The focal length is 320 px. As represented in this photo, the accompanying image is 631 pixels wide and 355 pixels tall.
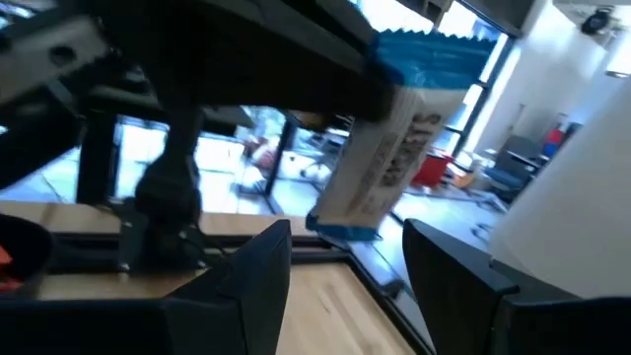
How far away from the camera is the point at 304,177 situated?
143.52 inches

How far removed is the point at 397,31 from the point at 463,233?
391.6 centimetres

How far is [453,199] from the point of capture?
15.565ft

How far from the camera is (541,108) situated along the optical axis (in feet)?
14.726

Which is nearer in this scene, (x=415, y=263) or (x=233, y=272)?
(x=233, y=272)

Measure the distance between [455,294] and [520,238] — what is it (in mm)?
199

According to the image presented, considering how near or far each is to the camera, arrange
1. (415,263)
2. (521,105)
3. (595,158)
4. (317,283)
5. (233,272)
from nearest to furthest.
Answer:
1. (233,272)
2. (415,263)
3. (595,158)
4. (317,283)
5. (521,105)

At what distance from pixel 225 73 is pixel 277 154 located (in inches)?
107.82

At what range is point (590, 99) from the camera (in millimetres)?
4403

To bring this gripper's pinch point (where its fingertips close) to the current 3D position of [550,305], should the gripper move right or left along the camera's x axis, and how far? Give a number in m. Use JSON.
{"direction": "right", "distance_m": 0.023}

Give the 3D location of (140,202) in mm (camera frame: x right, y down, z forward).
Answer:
(-254, 34, 443)

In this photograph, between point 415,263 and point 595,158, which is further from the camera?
point 595,158

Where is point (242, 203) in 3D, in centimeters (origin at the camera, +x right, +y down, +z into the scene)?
(-65.6, 20.8, 261.2)

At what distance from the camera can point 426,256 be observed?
0.086m

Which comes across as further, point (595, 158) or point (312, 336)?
point (312, 336)

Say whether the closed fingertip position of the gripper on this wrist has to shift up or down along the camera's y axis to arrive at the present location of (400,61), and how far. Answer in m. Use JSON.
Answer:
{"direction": "up", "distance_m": 0.047}

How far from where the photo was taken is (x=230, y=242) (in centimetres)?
60.4

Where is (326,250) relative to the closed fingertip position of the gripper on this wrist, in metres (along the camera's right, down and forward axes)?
(-0.001, 0.139, 0.582)

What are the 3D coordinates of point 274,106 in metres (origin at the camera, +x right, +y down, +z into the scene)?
(-0.015, -0.023, 0.102)

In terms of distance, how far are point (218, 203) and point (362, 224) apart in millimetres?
2508

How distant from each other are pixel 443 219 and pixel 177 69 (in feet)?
13.169

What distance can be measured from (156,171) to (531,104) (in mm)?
5239

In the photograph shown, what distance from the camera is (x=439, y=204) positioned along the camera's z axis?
427.6cm

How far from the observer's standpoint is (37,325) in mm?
35

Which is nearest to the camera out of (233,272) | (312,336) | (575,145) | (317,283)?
(233,272)

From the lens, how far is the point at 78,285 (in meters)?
0.428

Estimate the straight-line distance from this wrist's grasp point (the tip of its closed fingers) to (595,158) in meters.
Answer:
0.205
